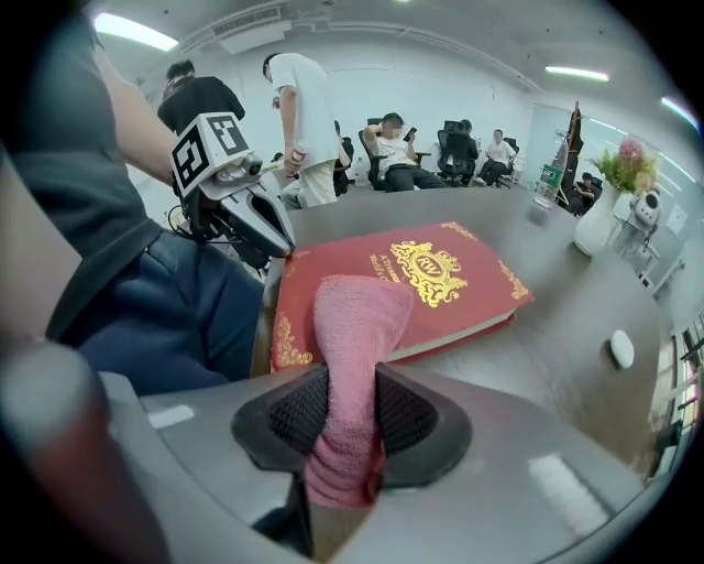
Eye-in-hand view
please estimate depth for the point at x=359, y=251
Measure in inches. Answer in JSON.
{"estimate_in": 8.5}

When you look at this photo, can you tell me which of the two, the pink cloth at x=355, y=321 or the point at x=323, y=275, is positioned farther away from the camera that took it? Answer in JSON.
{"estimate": "point at x=323, y=275"}

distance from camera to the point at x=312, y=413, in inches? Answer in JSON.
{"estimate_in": 2.6}

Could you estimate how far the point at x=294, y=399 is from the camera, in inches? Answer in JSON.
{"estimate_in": 2.2}

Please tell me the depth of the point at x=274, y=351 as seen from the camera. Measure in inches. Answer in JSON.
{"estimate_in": 5.0}

